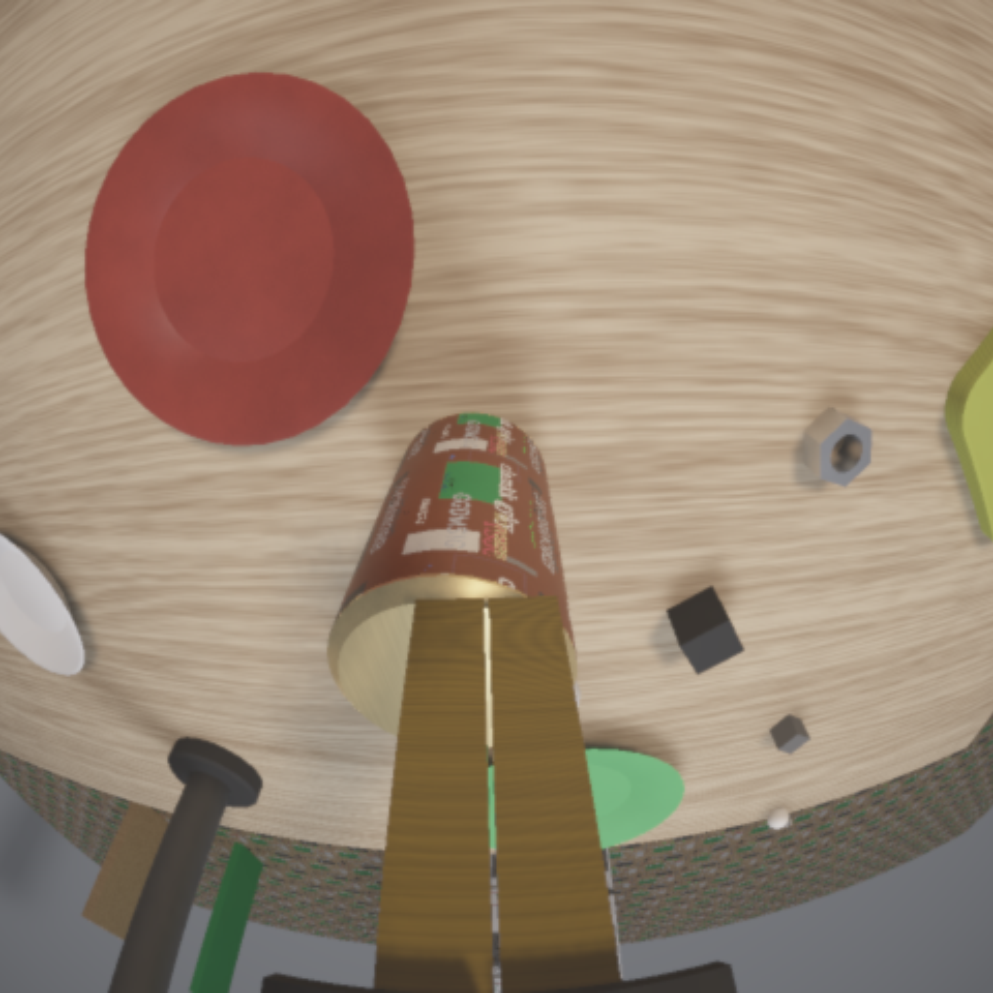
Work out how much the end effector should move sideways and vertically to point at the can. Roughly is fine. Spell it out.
left one centimetre / up zero centimetres
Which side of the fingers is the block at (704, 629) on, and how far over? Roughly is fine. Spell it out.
right eleven centimetres
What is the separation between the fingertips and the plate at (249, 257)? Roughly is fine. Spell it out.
eighteen centimetres
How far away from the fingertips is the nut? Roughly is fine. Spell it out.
twenty-two centimetres
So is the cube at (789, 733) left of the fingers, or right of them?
right
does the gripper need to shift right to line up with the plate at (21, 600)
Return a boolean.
false
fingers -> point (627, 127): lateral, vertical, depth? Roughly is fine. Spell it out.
right six centimetres / up twelve centimetres / forward thirteen centimetres
